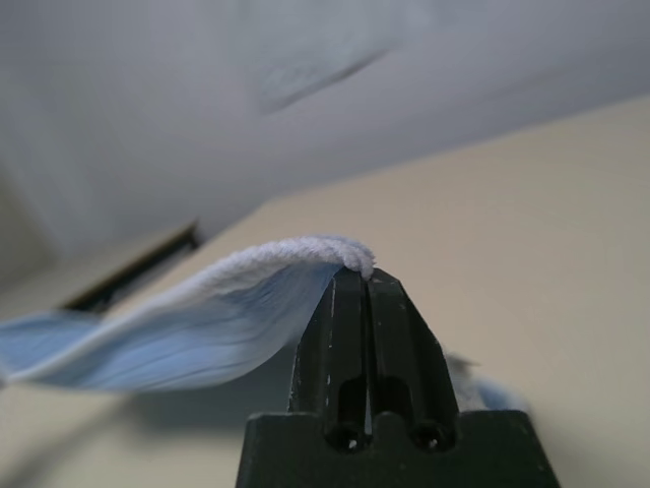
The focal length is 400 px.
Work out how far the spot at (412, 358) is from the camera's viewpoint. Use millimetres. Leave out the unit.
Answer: 81
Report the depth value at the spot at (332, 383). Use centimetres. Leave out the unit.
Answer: 7.7
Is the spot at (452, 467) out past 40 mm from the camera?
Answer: yes
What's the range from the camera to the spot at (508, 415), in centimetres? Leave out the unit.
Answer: 6.5
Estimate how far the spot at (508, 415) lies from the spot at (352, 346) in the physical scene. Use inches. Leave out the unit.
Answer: 1.3
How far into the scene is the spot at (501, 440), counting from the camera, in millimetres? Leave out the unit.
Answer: 61
